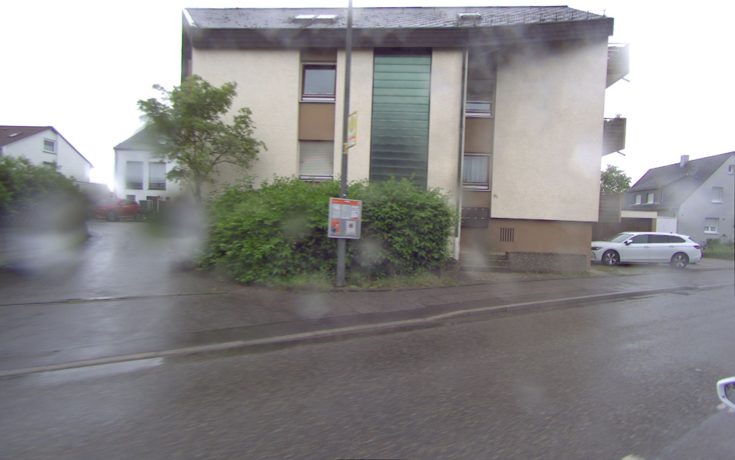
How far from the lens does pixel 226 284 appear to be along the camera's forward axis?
28.3 feet

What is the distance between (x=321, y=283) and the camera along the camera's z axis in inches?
325

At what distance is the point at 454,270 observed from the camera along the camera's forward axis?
9967 mm

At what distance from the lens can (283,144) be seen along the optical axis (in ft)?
43.6

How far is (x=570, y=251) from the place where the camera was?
12.9 m

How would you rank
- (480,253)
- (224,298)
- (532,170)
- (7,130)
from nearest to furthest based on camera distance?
(224,298)
(480,253)
(532,170)
(7,130)

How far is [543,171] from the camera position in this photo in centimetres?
1414

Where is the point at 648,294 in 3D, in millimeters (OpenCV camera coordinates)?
(7444, 1586, 10092)

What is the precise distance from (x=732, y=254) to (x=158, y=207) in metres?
38.5

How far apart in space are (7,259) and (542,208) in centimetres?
1603

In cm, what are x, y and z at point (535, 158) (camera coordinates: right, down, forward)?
(619, -267, 1415)

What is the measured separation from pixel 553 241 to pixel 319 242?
32.0 feet

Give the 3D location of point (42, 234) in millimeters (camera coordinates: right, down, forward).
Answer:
(-8918, 47, 10254)

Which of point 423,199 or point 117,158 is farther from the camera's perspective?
point 117,158

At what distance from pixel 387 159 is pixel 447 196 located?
302 centimetres

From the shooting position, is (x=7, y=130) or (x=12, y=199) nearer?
(x=12, y=199)

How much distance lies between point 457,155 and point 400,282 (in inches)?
223

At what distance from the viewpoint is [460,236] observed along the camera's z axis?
572 inches

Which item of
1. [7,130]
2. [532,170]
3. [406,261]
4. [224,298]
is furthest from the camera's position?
[7,130]

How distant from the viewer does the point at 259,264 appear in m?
8.66

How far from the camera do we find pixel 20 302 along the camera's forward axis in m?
6.30

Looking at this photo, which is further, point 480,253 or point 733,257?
point 733,257

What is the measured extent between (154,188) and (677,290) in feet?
117
